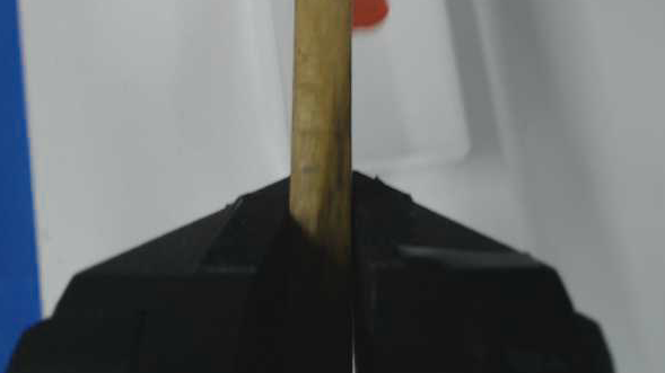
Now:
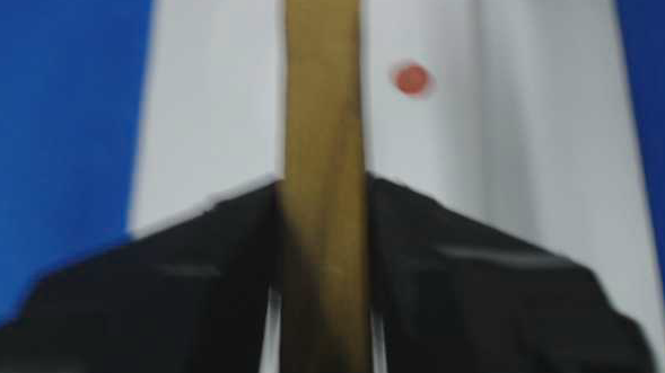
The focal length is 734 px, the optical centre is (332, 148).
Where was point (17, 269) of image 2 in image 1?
out of view
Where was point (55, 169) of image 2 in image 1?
out of view
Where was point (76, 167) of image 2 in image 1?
out of view
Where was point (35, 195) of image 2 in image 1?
out of view
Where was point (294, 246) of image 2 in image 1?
moved
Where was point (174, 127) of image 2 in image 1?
out of view
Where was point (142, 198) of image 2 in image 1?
[40, 69]
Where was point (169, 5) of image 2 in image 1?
out of view
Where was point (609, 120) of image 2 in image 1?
out of view
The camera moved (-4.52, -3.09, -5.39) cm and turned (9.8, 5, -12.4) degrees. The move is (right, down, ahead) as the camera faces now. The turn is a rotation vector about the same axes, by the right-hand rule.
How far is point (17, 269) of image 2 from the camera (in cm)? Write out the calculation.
Match in image 1: out of view, so can't triangulate
Estimated depth ≈ 30.0 cm
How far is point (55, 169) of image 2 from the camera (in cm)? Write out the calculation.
Match in image 1: out of view, so can't triangulate
Estimated depth ≈ 32.0 cm
